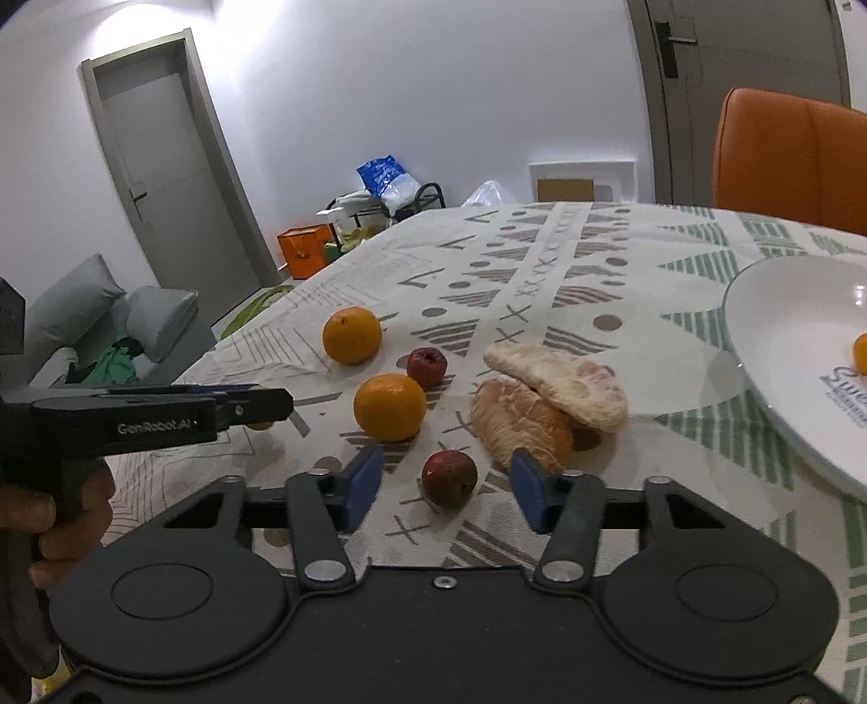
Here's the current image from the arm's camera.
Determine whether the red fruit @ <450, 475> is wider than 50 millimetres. Nope.
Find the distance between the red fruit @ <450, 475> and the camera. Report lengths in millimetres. About 166 millimetres.
